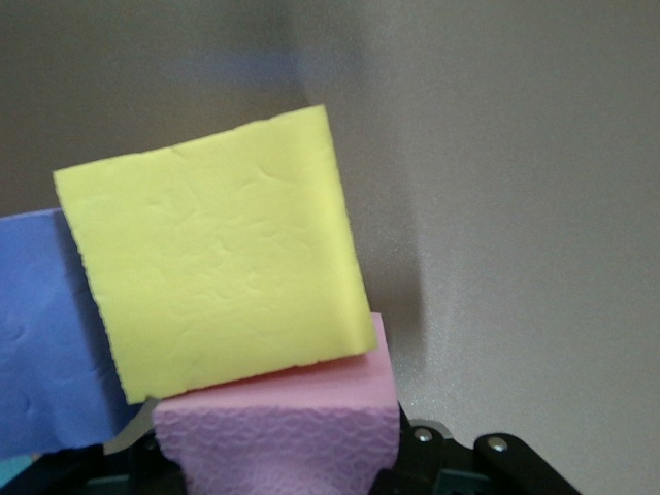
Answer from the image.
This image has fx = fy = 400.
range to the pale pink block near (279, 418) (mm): 93
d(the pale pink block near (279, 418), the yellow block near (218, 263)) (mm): 39
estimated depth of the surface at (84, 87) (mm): 143
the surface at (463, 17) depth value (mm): 143
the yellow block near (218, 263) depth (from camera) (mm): 95
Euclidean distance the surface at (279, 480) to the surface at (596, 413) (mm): 146
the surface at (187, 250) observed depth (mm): 94
